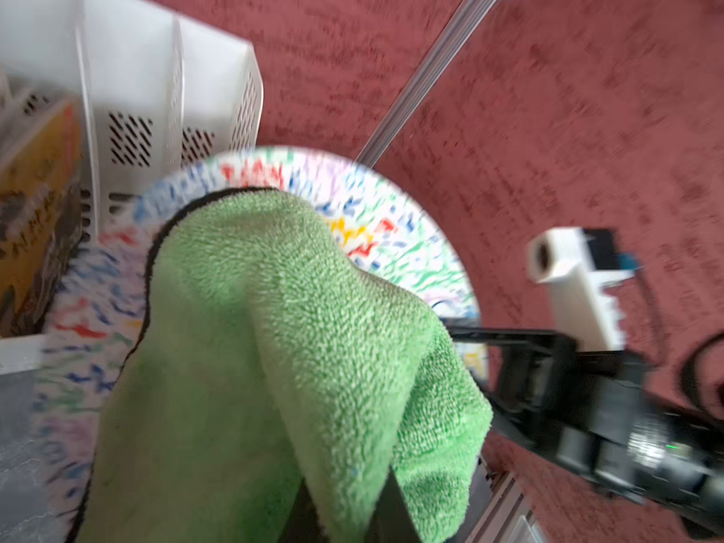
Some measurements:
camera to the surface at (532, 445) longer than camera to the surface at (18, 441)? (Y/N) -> N
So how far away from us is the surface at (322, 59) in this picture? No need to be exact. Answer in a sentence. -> The estimated depth of the surface at (322, 59) from the camera is 493 mm.
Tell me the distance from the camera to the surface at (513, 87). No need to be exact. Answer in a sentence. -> Along the camera's viewing axis, the surface at (513, 87) is 529 mm out.
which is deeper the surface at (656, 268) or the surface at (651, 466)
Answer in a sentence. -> For the surface at (656, 268) versus the surface at (651, 466), the deeper object is the surface at (656, 268).
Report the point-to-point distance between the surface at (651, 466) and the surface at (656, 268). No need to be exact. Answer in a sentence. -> distance from the surface at (651, 466) to the surface at (656, 268) is roughly 397 mm
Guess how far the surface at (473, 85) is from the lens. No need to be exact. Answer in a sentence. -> The camera is separated from the surface at (473, 85) by 573 mm.
